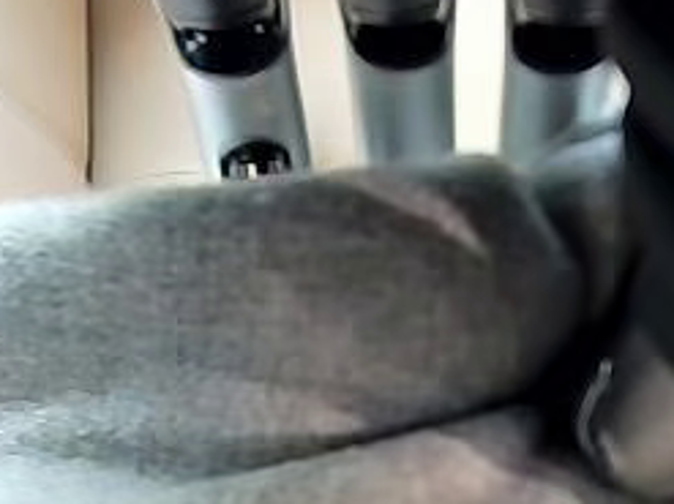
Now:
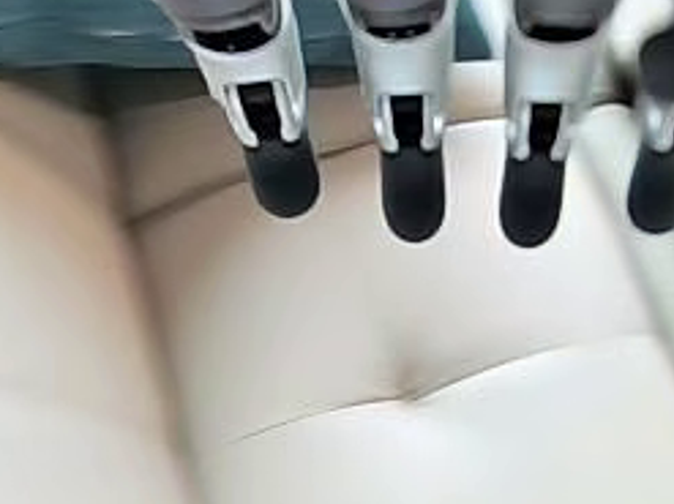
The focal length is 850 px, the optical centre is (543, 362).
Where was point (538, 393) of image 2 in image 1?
hidden
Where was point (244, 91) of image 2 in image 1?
on the gripper
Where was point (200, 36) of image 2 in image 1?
on the gripper
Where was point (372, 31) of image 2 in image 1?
on the gripper
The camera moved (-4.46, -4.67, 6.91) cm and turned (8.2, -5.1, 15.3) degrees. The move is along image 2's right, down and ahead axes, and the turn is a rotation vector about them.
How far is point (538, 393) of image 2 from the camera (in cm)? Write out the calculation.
Same point in image 1: hidden, so can't triangulate
Depth ≈ 60.0 cm
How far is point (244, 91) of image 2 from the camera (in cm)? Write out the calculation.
Same point in image 1: it moves with the camera, so can't triangulate
Depth ≈ 15.2 cm
